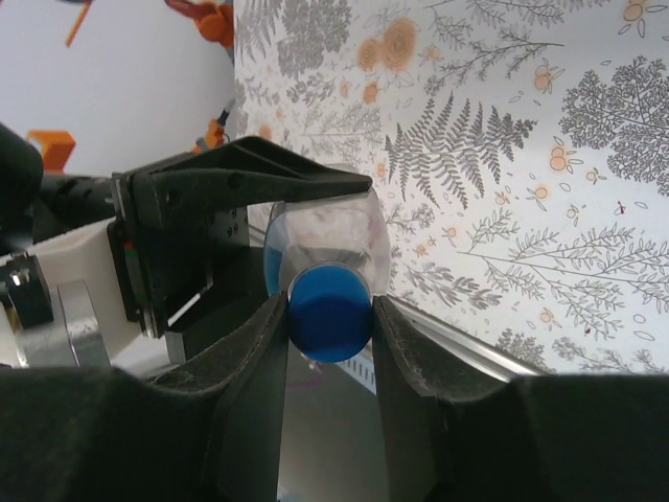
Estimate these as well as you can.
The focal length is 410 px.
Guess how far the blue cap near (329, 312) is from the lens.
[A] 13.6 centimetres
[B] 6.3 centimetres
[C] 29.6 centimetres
A
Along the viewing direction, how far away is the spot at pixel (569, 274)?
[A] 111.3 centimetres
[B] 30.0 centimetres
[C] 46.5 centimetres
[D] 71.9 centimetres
B
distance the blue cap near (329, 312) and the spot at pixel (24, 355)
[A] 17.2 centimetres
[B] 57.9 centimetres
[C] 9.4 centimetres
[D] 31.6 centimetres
C
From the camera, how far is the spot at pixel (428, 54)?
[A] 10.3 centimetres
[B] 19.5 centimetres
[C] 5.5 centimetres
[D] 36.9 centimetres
D
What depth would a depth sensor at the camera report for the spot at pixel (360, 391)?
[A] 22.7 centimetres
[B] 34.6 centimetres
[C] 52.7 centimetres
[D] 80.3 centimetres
C
